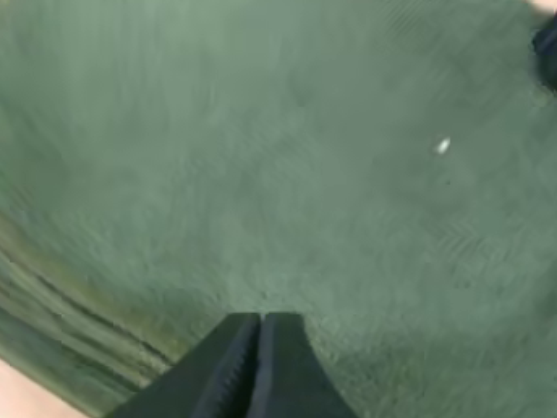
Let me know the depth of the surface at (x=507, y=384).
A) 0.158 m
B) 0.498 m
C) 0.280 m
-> A)
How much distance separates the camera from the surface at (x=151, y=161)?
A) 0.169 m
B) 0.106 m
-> A)
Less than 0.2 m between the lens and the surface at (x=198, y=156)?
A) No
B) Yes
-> B)
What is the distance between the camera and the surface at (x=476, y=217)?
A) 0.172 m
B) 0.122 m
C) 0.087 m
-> A)
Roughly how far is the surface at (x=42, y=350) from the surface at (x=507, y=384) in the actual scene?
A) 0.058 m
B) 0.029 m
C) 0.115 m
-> C)
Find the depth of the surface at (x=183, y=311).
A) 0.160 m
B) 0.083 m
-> A)
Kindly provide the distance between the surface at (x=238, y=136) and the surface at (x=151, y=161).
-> 0.024 m
